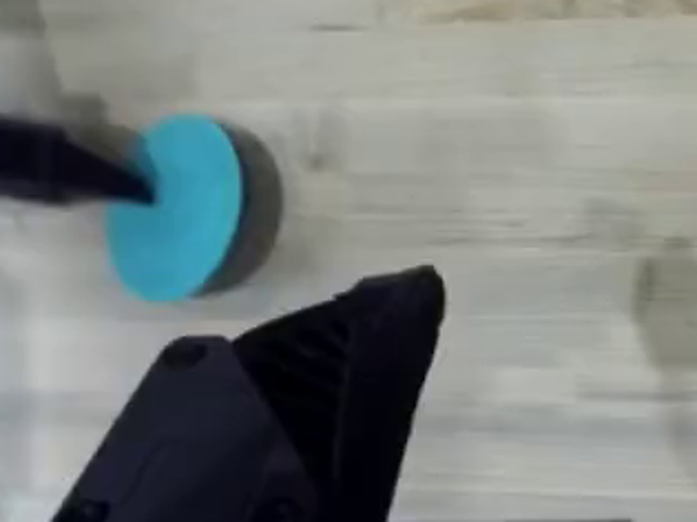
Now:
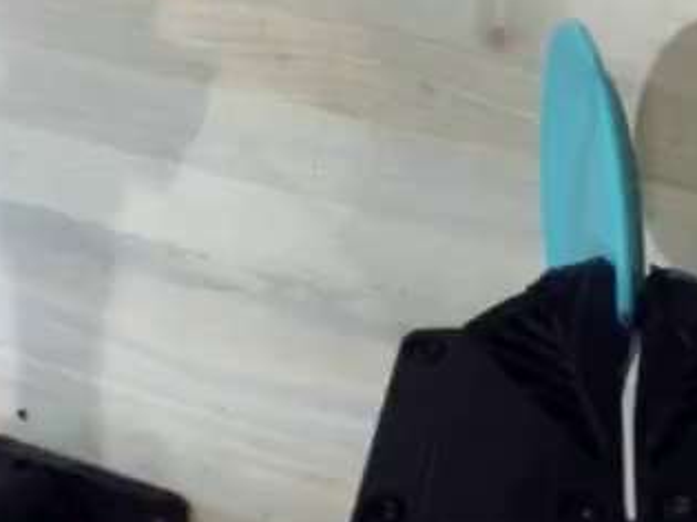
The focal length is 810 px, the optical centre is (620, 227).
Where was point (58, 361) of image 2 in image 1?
out of view
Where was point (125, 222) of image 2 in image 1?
[22, 378]
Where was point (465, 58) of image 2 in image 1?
[293, 183]
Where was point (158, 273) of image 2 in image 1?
[53, 416]
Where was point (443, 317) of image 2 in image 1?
hidden
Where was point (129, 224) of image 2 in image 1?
[26, 379]
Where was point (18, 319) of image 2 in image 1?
out of view
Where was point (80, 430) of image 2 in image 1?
out of view
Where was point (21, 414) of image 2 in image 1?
out of view
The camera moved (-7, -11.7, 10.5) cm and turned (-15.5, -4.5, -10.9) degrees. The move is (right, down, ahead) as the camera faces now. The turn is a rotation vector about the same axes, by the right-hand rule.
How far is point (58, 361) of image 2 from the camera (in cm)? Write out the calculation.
In image 1: out of view, so can't triangulate
Estimated depth ~ 47.7 cm
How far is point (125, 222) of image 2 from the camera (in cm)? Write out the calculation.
In image 1: (22, 378)
Lens distortion: small
Corrected for the turn = (22, 378) rotated by (15.5, 4.5, 10.9) degrees = (116, 52)
Disparity in y = 52 - 222 = -170 px
Pixels from centre = 52 - 227 = -175 px
Depth = (focal length * move down - pixels from centre * move ahead) / disparity = (810 * (-11.7) - (-175) * 10.5) / (-170) = (-9477 - (-1837.5)) / (-170) = -7639.5 / (-170) = 44.9 cm
